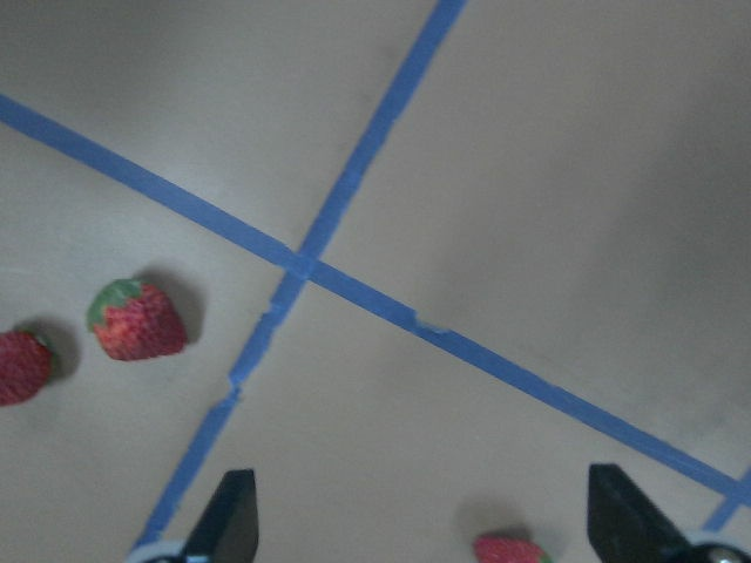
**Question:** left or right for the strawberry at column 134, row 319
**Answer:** left

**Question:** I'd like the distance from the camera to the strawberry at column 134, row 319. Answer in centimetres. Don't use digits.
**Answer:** twenty-one centimetres

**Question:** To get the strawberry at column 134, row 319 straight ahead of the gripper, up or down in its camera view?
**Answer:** up

